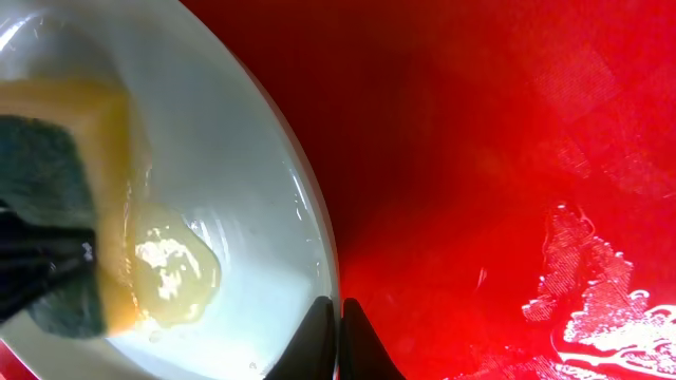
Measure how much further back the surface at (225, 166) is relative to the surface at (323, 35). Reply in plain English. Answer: The depth of the surface at (225, 166) exceeds that of the surface at (323, 35) by 21mm.
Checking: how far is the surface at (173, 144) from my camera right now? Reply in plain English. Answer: By my estimate, the surface at (173, 144) is 113mm from the camera.
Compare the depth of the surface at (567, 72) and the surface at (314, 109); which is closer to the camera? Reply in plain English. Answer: Depth-wise, of the surface at (567, 72) and the surface at (314, 109), the nearer is the surface at (567, 72).
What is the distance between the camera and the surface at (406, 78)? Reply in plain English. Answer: Measured from the camera, the surface at (406, 78) is 84mm away.
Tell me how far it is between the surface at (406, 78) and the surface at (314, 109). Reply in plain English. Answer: The real-world distance between the surface at (406, 78) and the surface at (314, 109) is approximately 26mm.
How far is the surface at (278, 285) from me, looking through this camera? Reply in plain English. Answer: By my estimate, the surface at (278, 285) is 118mm from the camera.
